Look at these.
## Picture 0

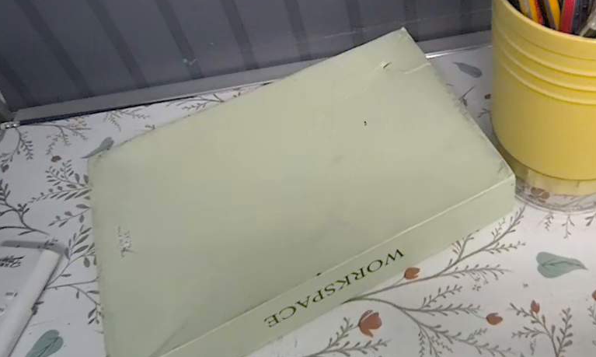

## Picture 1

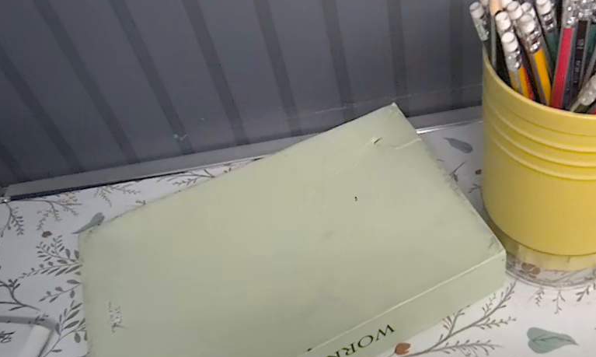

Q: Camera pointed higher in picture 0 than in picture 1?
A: No
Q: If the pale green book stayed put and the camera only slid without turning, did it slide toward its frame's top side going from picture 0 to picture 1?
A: Yes
